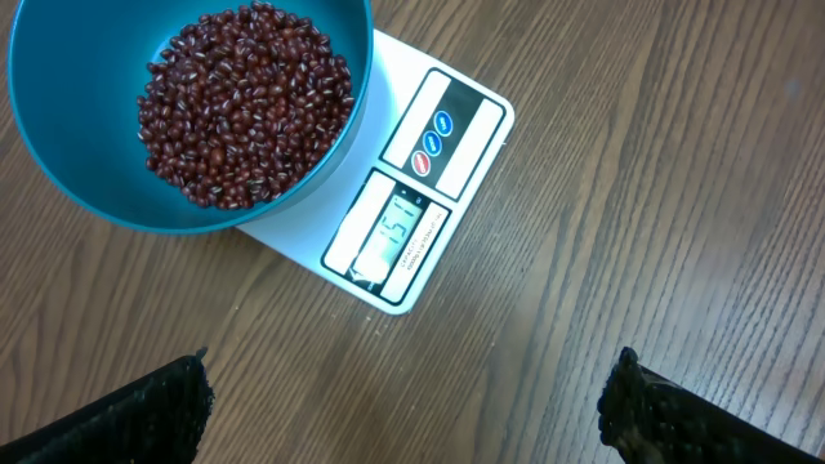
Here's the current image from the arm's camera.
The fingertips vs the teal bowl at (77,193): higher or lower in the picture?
lower

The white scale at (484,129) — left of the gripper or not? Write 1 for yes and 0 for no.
0

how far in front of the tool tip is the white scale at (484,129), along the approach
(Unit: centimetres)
19.0 cm

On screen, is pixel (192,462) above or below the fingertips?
below

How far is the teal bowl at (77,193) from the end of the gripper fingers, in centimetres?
17.3 cm

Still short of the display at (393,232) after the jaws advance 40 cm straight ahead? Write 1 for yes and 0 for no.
0

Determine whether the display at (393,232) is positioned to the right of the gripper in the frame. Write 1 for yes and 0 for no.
0

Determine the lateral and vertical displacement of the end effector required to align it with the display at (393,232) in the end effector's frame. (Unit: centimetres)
left by 1.2 cm, down by 3.9 cm

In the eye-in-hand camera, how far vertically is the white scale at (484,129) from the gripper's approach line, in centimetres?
up by 1.6 cm

